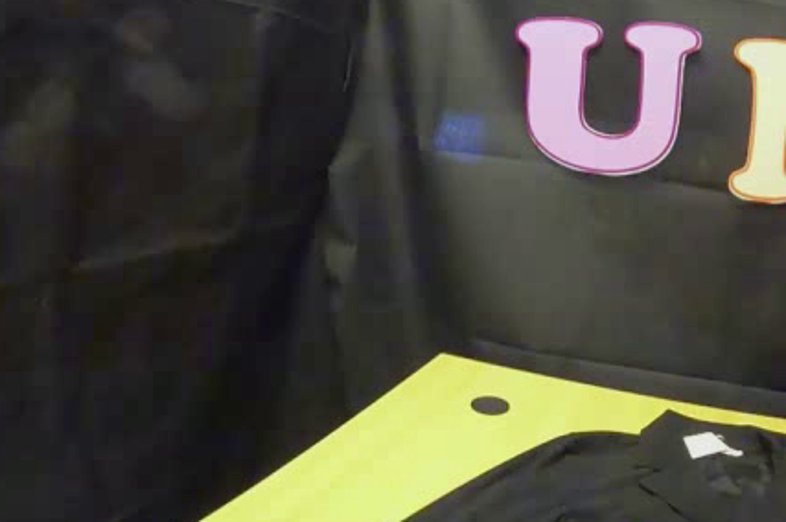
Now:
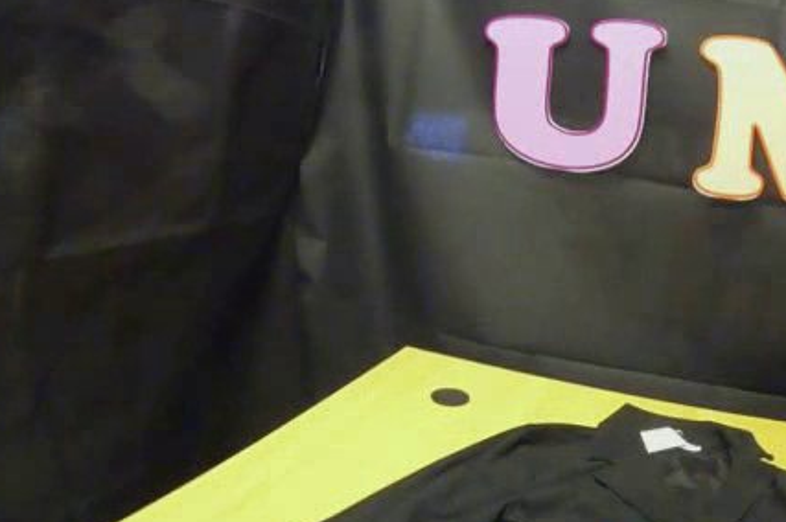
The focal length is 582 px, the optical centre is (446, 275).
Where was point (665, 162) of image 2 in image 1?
[699, 166]
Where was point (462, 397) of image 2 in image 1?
[503, 405]
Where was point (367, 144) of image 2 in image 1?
[396, 148]
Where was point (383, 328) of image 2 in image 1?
[418, 334]
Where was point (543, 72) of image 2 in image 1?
[577, 75]
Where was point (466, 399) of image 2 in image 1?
[507, 407]
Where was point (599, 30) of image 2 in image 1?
[632, 33]
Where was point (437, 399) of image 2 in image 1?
[477, 408]
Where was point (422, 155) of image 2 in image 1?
[453, 158]
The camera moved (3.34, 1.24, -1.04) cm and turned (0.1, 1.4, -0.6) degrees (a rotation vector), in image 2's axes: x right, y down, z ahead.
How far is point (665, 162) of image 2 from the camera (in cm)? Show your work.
Match in image 1: (699, 166)
Lens distortion: too large to triangulate
Depth ≈ 85.4 cm
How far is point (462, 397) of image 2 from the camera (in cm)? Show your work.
Match in image 1: (503, 405)
Lens distortion: too large to triangulate
Depth ≈ 74.5 cm
